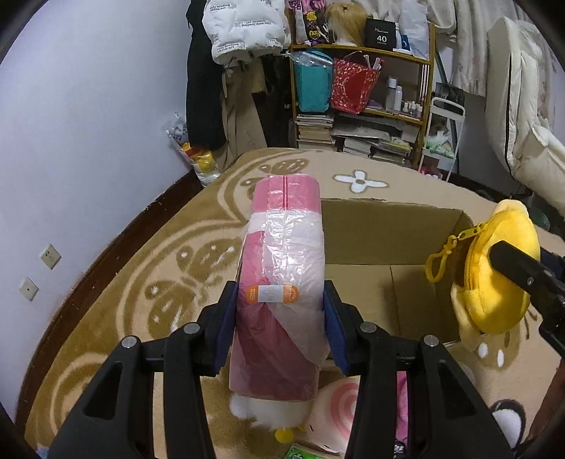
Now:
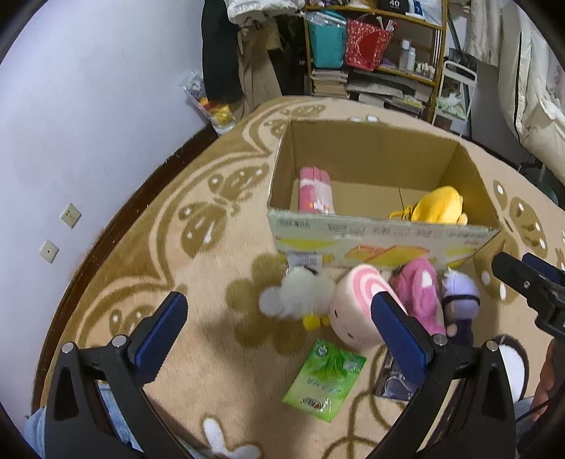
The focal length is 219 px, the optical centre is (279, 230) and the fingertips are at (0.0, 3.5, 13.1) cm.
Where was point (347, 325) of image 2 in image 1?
[323, 440]
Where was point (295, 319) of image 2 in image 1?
[267, 430]
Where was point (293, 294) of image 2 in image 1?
[263, 410]
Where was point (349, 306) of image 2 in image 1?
[325, 426]
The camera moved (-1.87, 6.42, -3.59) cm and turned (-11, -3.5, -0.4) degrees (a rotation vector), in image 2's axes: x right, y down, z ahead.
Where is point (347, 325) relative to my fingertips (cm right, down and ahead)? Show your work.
In image 1: (323, 440)
Lens distortion: too large to triangulate
Estimated depth ≈ 17.8 cm
Right of the camera ≈ 6.2 cm
Down from the camera ≈ 8.6 cm
Offset = (right, down, depth) - fingertips = (6.2, 8.6, 17.8) - (0.0, 3.5, 13.1) = (6.2, 5.1, 4.7) cm
Would the fingertips close on that exact spot? no
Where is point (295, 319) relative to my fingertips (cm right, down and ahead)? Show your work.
In image 1: (267, 430)
Lens distortion: too large to triangulate
Estimated depth ≈ 20.7 cm
Right of the camera ≈ 1.6 cm
Down from the camera ≈ 8.9 cm
Offset = (right, down, depth) - fingertips = (1.6, 8.9, 20.7) - (0.0, 3.5, 13.1) = (1.6, 5.4, 7.6) cm
Would the fingertips close on that exact spot? no
